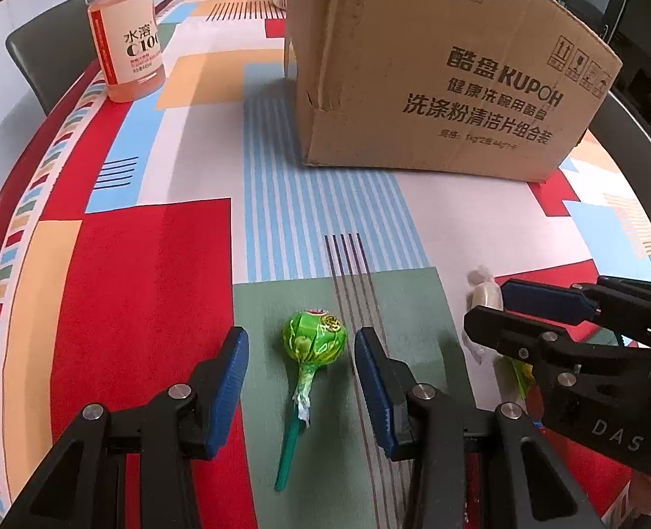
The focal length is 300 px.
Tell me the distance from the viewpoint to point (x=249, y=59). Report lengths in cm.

26.4 centimetres.

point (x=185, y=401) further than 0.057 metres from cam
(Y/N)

Y.

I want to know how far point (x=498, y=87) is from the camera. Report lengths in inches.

5.3 inches.

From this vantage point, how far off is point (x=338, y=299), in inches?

5.7 inches.

